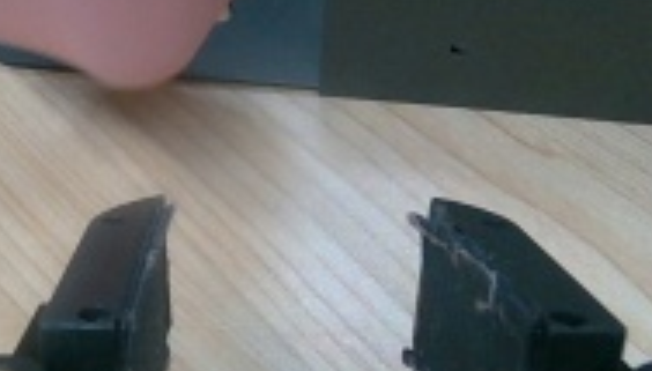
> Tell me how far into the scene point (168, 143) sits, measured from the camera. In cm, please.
19.0
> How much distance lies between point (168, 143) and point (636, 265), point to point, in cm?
11.3
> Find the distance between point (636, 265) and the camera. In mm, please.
176
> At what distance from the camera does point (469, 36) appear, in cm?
18.3
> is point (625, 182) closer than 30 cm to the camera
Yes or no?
Yes
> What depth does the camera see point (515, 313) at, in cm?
8.0
